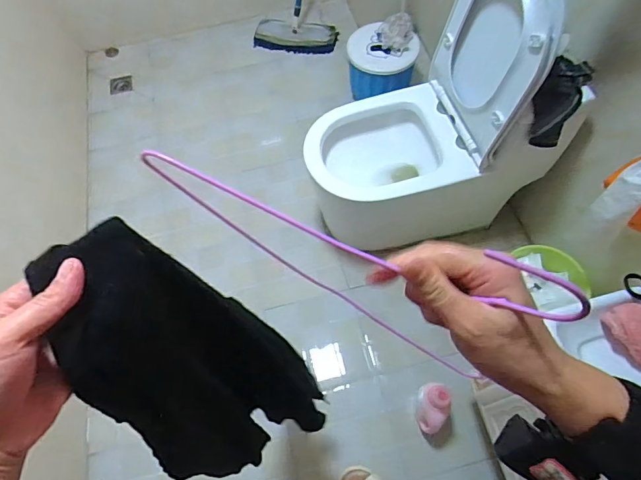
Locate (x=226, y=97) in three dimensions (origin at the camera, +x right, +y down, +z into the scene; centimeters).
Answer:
(-43.1, -64.8, 197.3)

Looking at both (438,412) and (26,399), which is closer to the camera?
(26,399)

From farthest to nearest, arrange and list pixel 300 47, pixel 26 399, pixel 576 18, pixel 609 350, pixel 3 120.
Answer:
pixel 300 47, pixel 3 120, pixel 576 18, pixel 609 350, pixel 26 399

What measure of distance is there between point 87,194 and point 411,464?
5.158 ft

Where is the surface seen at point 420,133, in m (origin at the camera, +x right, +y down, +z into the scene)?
(0.300, -0.319, 1.295)

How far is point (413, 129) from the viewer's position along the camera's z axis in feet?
4.291

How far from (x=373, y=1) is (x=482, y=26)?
1118 mm

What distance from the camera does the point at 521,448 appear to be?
0.292 m

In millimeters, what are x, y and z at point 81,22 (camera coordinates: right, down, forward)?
(-1092, -997, 1978)

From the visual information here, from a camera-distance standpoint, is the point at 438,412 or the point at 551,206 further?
the point at 551,206

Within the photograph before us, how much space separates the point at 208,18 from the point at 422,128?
1.350 m

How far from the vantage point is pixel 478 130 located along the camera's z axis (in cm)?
108.8

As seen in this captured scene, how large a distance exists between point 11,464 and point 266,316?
1.392 m

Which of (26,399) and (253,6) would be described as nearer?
(26,399)

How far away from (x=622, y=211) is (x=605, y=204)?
31 mm

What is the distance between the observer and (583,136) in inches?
43.95

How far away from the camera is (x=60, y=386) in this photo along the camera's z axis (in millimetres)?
275

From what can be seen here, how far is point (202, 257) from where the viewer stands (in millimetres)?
1693

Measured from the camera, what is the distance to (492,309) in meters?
0.254

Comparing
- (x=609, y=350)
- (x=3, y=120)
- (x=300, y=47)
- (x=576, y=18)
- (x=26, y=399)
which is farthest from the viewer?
(x=300, y=47)

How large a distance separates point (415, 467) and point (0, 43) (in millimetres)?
1814

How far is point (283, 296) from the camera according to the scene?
5.276ft

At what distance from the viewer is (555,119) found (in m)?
0.954
